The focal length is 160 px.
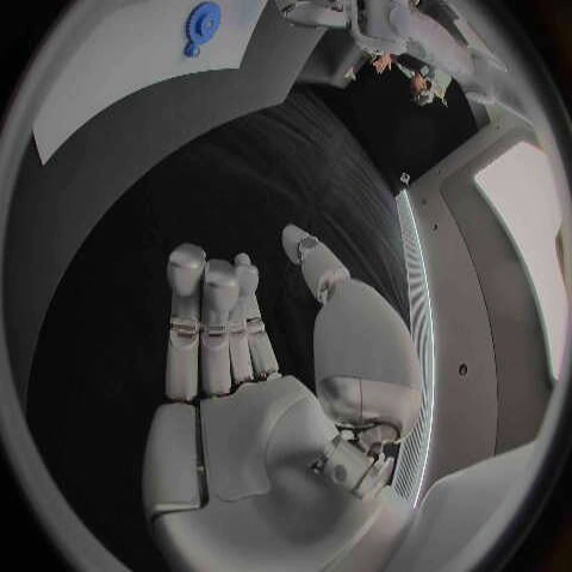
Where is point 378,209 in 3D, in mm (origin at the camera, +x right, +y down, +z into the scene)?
(1188, -749, 1673)

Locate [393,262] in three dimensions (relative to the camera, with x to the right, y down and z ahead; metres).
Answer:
(1.271, -0.202, 1.546)

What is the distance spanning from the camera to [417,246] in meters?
1.789

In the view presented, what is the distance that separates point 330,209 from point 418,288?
148.9cm

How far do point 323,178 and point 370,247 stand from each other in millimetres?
627

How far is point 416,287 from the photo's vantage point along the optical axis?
5.129 feet

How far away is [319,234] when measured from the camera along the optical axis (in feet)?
2.974

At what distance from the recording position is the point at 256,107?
44.4 cm

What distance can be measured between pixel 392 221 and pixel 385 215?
291 mm

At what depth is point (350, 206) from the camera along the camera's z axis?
1.241m

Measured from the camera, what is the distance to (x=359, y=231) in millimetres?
1218

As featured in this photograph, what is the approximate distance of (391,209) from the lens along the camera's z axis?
2094mm

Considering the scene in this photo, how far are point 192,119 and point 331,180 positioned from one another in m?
1.170

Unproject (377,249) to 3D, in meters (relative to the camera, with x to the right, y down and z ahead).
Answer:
(0.907, -0.270, 1.349)

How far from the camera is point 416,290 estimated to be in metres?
1.552

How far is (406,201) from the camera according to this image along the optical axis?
7.563 feet

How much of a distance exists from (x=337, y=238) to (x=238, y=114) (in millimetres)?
823
